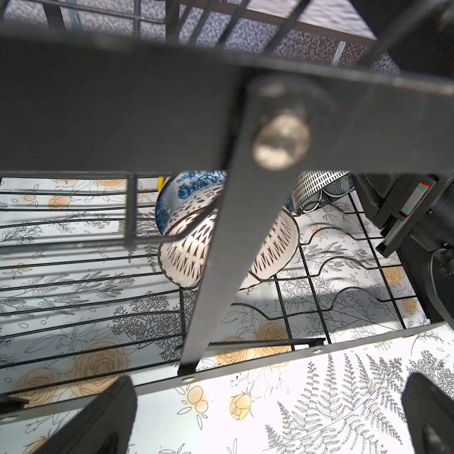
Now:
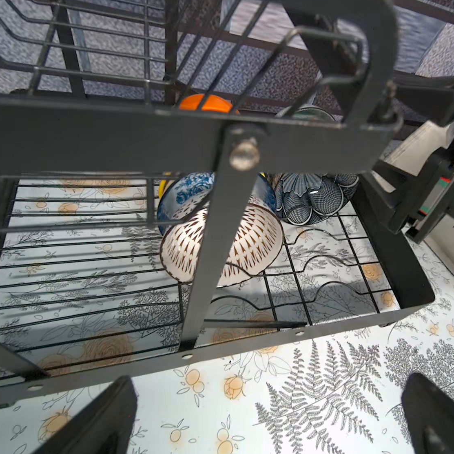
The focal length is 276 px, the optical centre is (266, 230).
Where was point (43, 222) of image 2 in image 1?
[30, 217]
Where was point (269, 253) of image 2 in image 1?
[282, 256]
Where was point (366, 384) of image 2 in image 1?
[387, 403]
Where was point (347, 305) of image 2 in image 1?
[366, 313]
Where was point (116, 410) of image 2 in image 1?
on the gripper
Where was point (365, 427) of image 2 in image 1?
[387, 453]
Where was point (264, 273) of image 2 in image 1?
[275, 277]
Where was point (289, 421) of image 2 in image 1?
[302, 446]
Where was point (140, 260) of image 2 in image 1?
[137, 261]
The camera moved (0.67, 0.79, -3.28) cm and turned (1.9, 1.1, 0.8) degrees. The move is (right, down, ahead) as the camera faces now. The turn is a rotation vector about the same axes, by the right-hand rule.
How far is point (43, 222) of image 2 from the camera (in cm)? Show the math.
Same point in image 1: (30, 217)
Lens distortion: small
Without the rotation = (30, 217) rotated by (-1.9, -1.1, -0.8) degrees = (21, 229)
Shift in x = 21 − 43 = -22 px
Pixels from centre = 21 − 266 = -245 px
Depth = (focal length × move right − pixels from centre × move ahead) ÷ shift = (276 × 0.67 − (-245) × (-3.28)) ÷ (-22) = (184.92 − 803.6) ÷ (-22) = -618.68 ÷ (-22) = 28.1 cm
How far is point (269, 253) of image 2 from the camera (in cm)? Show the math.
Same point in image 1: (282, 256)
Lens distortion: small
Without the rotation = (282, 256) rotated by (-1.9, -1.1, -0.8) degrees = (277, 265)
Shift in y = 265 − 253 = 12 px
Pixels from centre = 265 − 230 = 35 px
Depth = (focal length × move down − pixels from centre × move ahead) ÷ shift = (276 × 0.79 − 35 × (-3.28)) ÷ 12 = (218.04 − (-114.8)) ÷ 12 = 332.84 ÷ 12 = 27.7 cm
